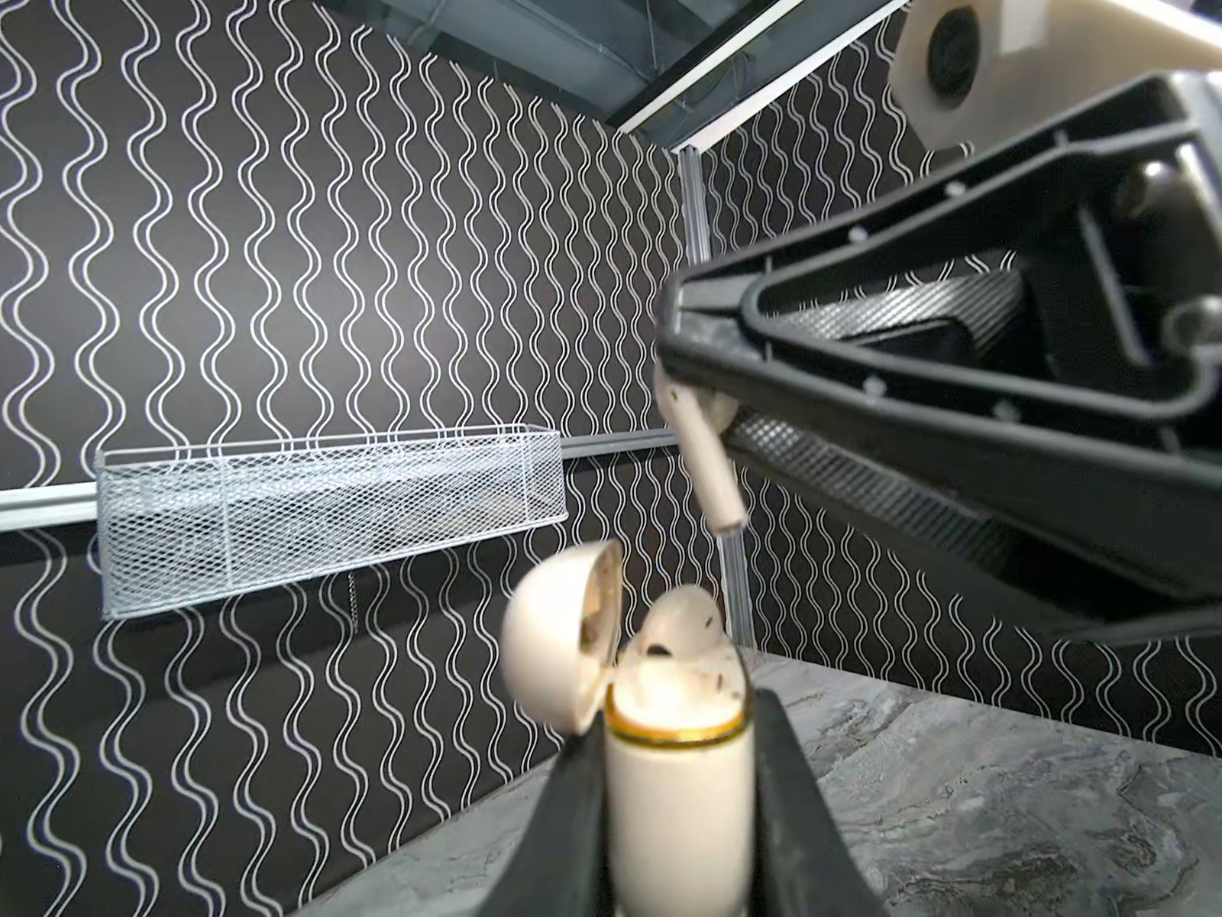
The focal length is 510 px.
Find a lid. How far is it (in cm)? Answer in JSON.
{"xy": [557, 635], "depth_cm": 7.7}
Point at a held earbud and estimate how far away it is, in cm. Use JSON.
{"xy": [709, 468], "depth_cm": 8.0}
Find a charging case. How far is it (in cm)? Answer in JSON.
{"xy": [674, 811], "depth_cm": 6.5}
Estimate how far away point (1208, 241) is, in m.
0.062
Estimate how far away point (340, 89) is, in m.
0.637
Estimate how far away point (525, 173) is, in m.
0.818
